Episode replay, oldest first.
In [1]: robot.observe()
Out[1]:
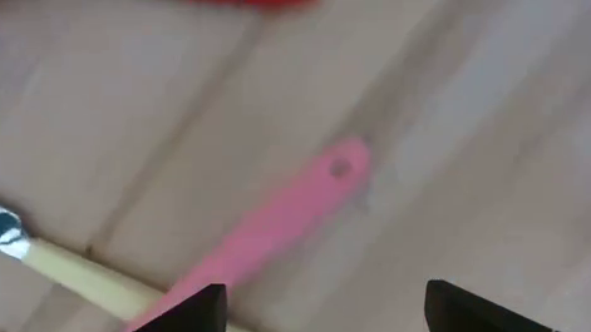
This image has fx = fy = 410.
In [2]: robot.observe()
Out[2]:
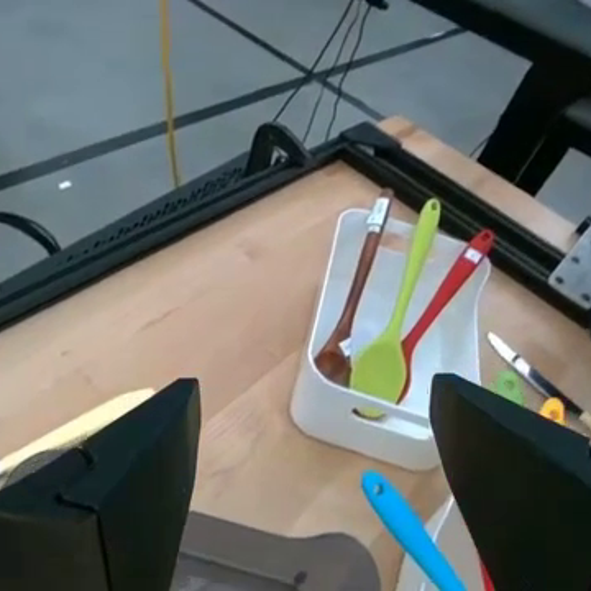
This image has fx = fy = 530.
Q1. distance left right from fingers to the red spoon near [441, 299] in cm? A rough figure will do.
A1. Right 14 cm

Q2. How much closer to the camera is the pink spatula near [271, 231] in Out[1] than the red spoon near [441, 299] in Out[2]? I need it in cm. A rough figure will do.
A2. 28 cm

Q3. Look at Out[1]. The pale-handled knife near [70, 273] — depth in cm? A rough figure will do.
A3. 16 cm

